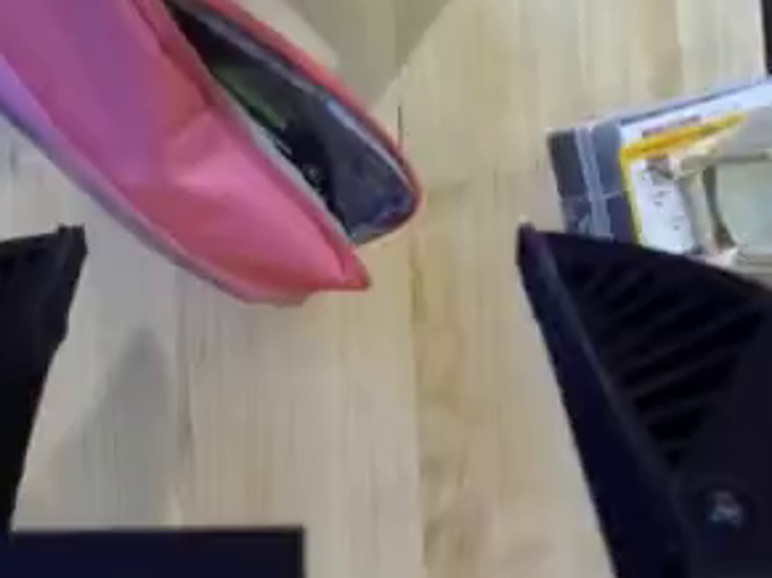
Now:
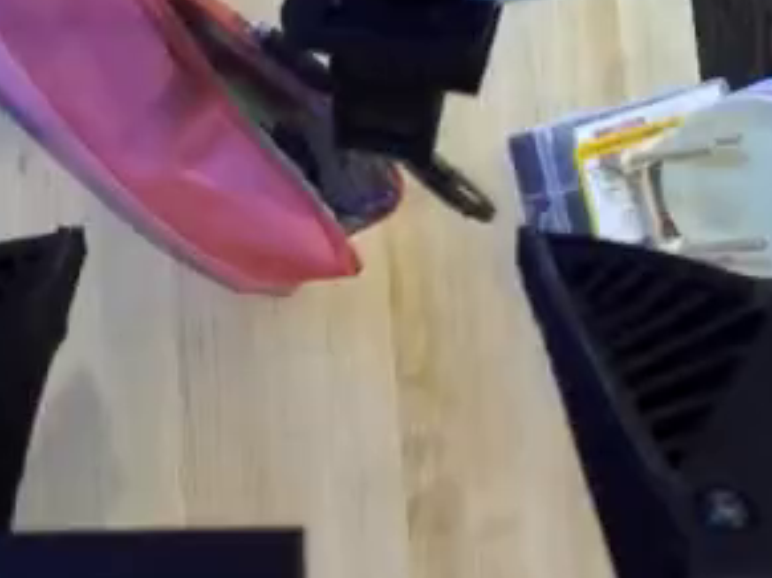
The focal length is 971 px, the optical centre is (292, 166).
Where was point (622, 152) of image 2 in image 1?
[672, 154]
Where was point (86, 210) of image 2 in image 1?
[81, 211]
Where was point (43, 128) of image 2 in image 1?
[34, 127]
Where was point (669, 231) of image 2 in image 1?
[723, 241]
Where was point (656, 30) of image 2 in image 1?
[717, 18]
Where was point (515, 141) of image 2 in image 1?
[555, 140]
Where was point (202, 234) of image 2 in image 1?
[202, 242]
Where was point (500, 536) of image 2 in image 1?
[526, 562]
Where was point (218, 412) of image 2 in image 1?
[221, 427]
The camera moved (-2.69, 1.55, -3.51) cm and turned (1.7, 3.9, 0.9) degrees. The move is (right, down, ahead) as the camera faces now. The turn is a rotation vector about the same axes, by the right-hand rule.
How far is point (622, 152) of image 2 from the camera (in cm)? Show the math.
In image 1: (672, 154)
Lens distortion: small
Without the rotation = (672, 154) rotated by (-1.7, -3.9, -0.9) degrees = (598, 177)
Shift in y = 177 - 152 = 25 px
Pixels from centre = 177 - 166 = 11 px
Depth = (focal length × move down - pixels from centre × move ahead) / shift = (971 × 1.55 - 11 × (-3.51)) / 25 = (1505.05 - (-38.61)) / 25 = 1543.66 / 25 = 61.7 cm
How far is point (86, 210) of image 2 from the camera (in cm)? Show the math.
In image 1: (81, 211)
Lens distortion: small
Without the rotation = (81, 211) rotated by (-1.7, -3.9, -0.9) degrees = (11, 245)
Shift in x = 11 - 86 = -75 px
Pixels from centre = 11 - 292 = -281 px
Depth = (focal length × move right - pixels from centre × move ahead) / shift = (971 × (-2.69) - (-281) × (-3.51)) / (-75) = (-2611.99 - 986.31) / (-75) = -3598.3 / (-75) = 48.0 cm
